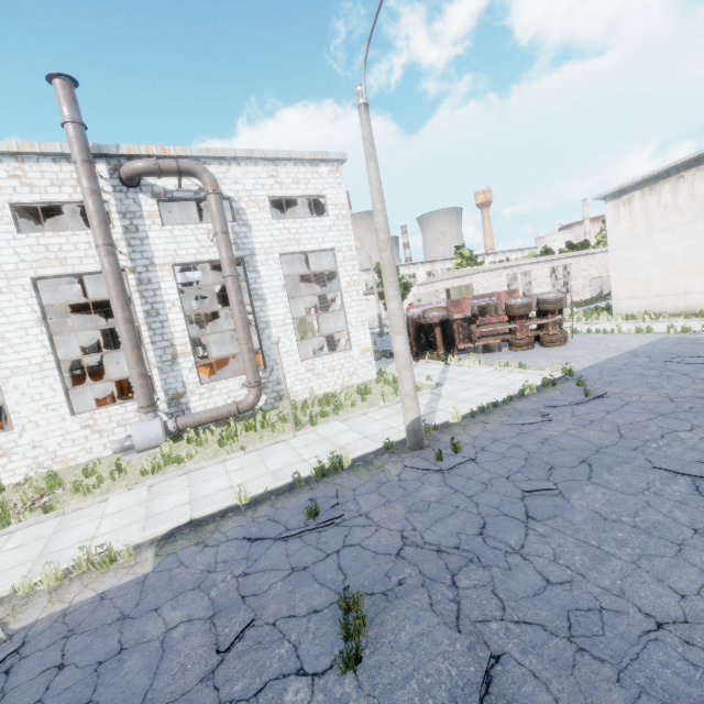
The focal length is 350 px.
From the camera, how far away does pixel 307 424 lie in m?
13.1

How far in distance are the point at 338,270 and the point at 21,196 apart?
1212 cm

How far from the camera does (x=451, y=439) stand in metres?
8.74

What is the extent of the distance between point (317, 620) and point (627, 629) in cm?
365

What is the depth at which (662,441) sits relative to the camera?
7.59m

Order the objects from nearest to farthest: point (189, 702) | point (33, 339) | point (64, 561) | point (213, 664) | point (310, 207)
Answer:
point (189, 702) < point (213, 664) < point (64, 561) < point (33, 339) < point (310, 207)

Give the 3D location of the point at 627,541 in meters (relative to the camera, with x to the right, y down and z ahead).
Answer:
(3.99, 2.75, 5.10)

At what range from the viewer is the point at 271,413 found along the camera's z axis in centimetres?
1549

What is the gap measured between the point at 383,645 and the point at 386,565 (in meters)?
1.29

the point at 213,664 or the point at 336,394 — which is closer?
the point at 213,664

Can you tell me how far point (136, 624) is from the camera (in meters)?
5.19

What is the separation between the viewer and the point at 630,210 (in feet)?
71.3

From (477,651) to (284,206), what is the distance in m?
24.5

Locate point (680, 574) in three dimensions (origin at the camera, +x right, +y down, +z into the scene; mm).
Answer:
(4147, 2813, 4445)

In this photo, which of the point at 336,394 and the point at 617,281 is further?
the point at 617,281

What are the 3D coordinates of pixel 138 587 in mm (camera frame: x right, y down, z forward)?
(-3616, 3988, 5949)

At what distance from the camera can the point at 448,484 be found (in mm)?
7406

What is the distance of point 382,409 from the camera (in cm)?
1320

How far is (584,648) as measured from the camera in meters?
3.79

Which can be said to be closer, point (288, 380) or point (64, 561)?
point (64, 561)

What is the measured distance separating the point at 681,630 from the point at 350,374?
14.8 meters

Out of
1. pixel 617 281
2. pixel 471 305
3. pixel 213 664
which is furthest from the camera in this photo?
pixel 617 281

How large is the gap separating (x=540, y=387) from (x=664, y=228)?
16332mm
